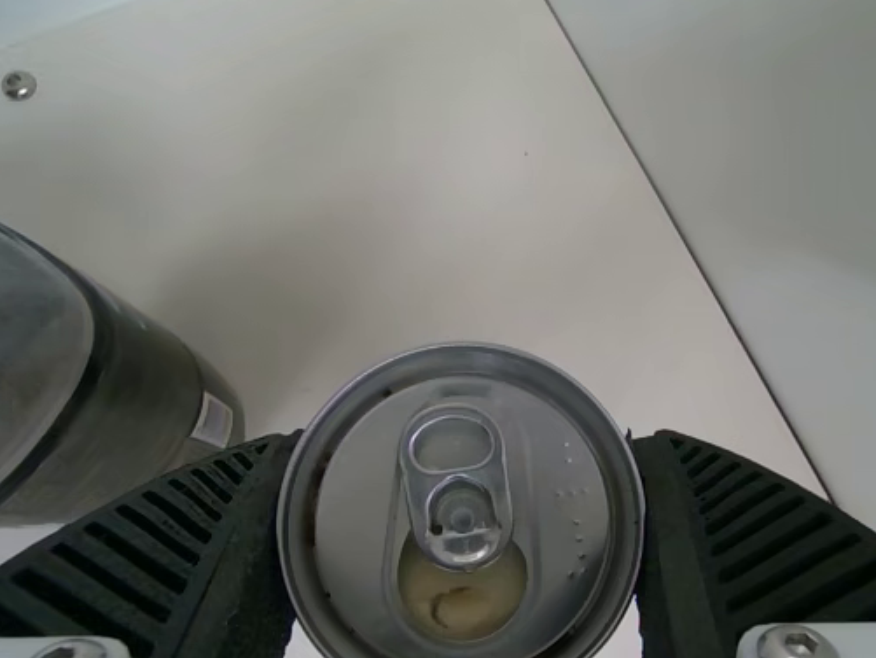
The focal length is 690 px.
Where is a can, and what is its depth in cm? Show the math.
Position in the image: (462, 496)
Opposite edges: (278, 528), (642, 528)
Apparent size = 642 - 278 = 364 px
Real size ≈ 5.1 cm
Distance from the camera = focal length × real size / apparent size = 690 × 5.1 / 364 = 9.7 cm
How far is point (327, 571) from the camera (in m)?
0.096
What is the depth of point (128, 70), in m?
0.290
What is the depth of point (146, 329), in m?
0.179
